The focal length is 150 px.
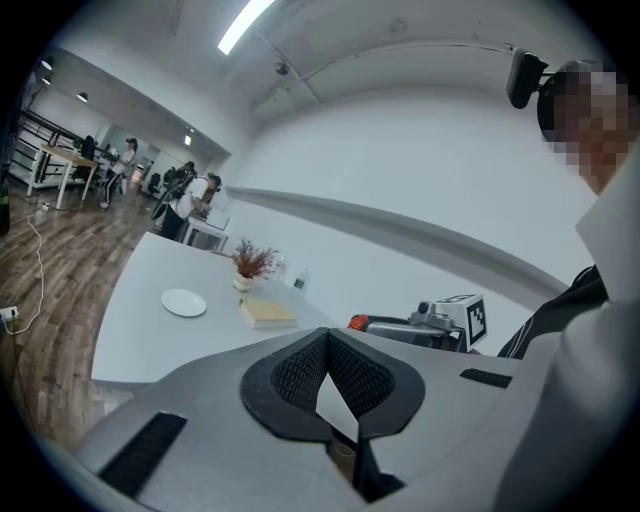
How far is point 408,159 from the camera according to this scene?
803 millimetres

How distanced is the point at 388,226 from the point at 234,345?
0.98 metres

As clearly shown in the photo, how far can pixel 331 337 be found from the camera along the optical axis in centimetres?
9.8

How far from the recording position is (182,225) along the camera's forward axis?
1.65m

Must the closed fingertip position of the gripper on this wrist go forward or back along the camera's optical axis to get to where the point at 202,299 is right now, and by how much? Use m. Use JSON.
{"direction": "forward", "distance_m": 0.350}

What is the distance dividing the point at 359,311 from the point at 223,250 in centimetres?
207.9

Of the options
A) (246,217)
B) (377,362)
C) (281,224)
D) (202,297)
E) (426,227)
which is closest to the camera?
(377,362)

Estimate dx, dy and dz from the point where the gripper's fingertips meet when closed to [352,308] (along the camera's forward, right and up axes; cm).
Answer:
(78.8, 17.9, -27.8)

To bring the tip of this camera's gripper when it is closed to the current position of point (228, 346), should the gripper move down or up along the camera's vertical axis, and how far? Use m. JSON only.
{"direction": "down", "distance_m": 0.206}

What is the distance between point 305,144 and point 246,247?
4.531 feet

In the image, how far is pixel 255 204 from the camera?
6.110ft

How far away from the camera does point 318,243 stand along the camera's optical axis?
116.5 cm

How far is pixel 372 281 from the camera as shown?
879 millimetres

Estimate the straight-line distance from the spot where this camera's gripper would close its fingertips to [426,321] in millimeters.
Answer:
168

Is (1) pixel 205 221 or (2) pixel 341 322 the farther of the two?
(1) pixel 205 221

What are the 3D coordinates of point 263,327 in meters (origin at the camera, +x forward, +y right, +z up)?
(0.523, -0.225, -0.277)

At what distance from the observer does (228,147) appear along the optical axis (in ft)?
7.68

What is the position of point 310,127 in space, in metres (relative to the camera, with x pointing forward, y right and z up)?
(1.507, -0.144, 1.551)

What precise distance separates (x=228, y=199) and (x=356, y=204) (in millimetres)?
2594

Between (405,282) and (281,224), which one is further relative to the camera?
(281,224)

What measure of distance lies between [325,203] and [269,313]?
0.89 m

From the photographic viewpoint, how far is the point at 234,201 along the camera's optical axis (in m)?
2.29

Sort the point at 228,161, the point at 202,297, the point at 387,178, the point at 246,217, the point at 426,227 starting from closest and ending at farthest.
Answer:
the point at 202,297 < the point at 426,227 < the point at 387,178 < the point at 246,217 < the point at 228,161

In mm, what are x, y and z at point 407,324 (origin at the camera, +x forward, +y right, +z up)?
(203, 131, -107)

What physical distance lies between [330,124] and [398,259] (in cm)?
155.8

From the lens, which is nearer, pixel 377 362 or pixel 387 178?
pixel 377 362

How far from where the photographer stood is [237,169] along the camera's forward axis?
7.785ft
